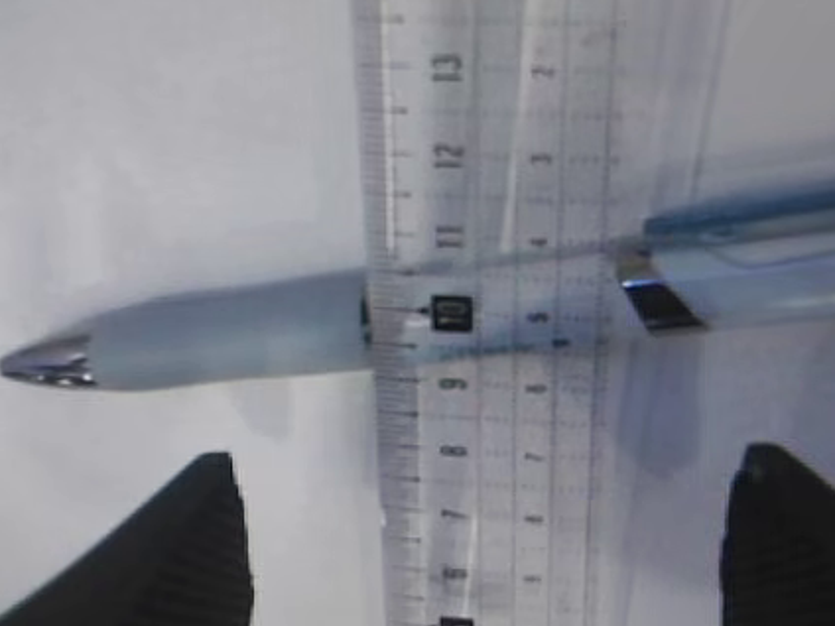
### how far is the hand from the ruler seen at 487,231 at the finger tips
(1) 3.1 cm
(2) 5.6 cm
(1) 3.1 cm

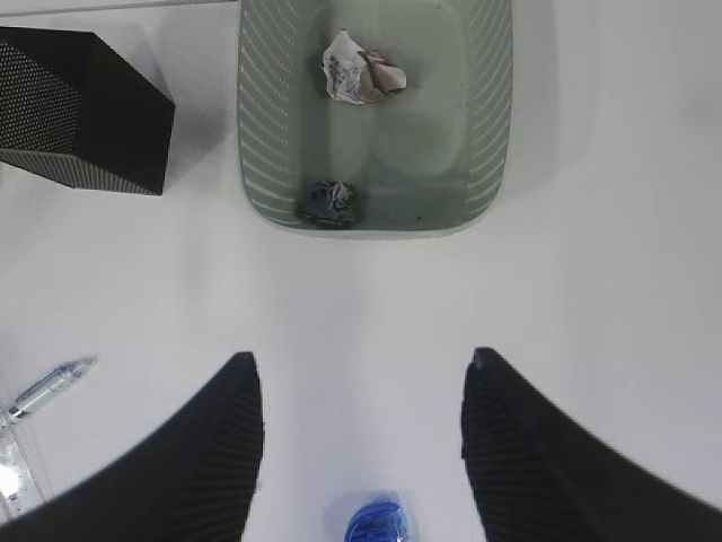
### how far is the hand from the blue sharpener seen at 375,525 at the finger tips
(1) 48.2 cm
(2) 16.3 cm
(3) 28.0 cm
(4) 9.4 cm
(3) 28.0 cm

